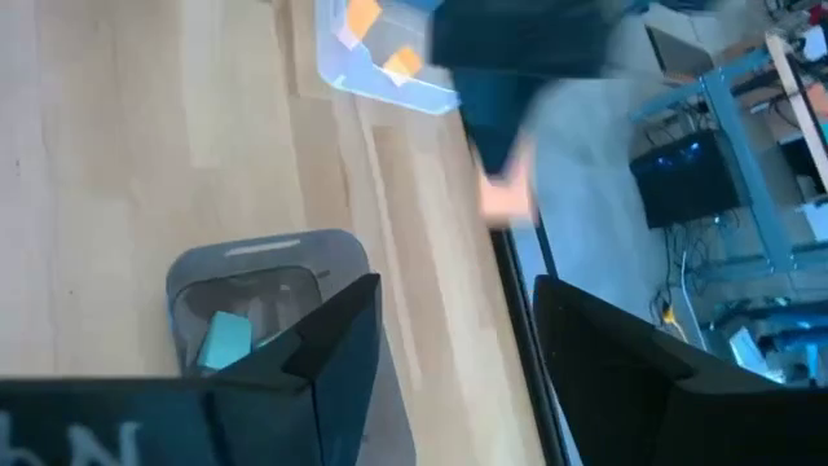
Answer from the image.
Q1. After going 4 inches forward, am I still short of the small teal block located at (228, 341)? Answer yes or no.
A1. yes

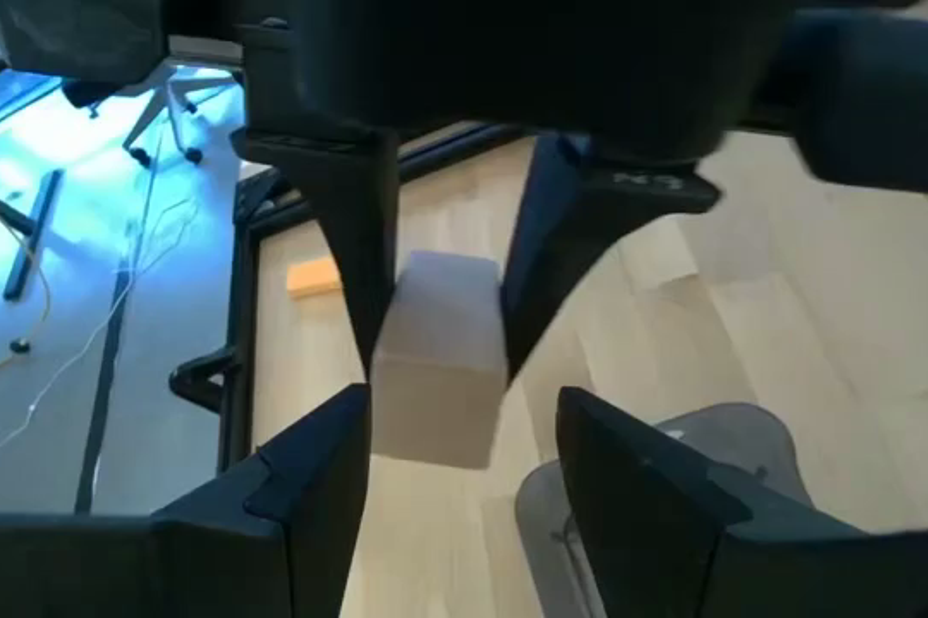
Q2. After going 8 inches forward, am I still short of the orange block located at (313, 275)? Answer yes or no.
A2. yes

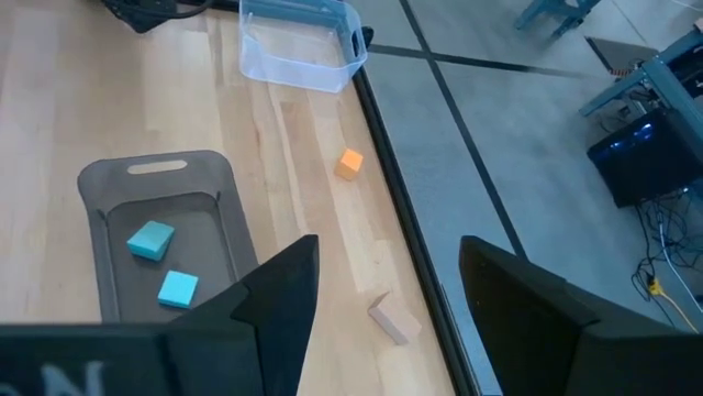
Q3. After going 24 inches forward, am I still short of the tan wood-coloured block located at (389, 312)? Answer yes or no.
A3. no

